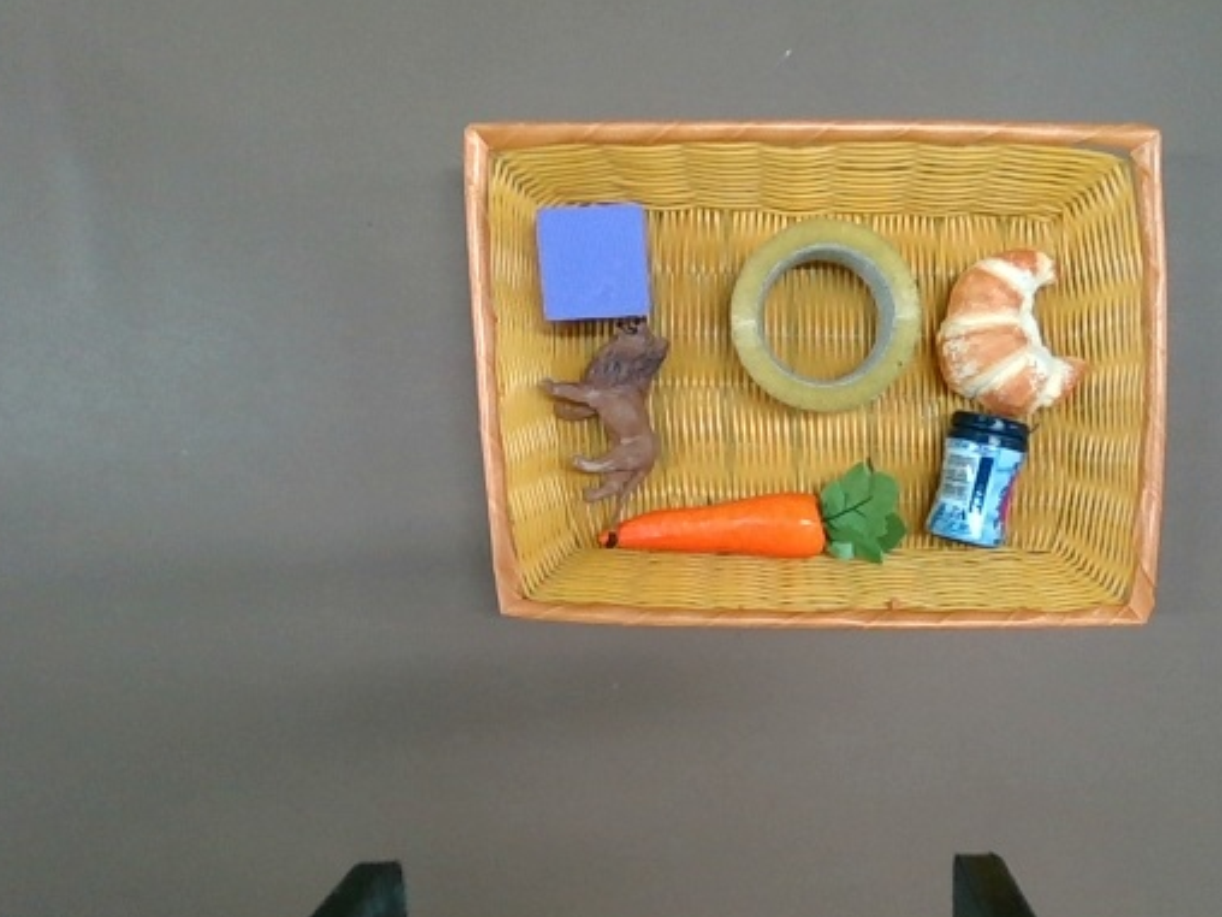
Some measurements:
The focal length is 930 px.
<question>In a list sorted by decreasing x-coordinate, would an object exactly at the image centre come after or before the tape?</question>
<answer>After.</answer>
<question>If the tape were slid straight up to the top edge of the photo, would it still be in the right half?</question>
<answer>Yes.</answer>
